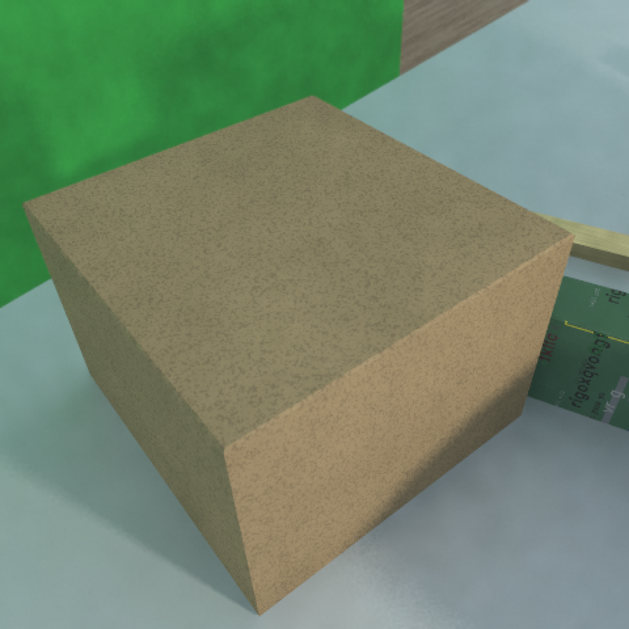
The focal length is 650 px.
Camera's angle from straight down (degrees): 47
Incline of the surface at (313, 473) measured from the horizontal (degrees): 90
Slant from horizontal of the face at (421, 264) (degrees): 0
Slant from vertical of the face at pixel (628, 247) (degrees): 90
